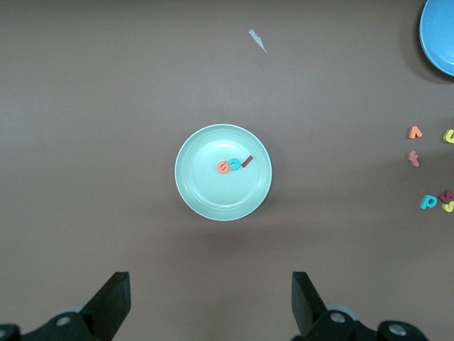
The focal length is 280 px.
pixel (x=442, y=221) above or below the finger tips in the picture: above
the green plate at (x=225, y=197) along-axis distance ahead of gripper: 16.3 inches
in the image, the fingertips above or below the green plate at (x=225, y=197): below
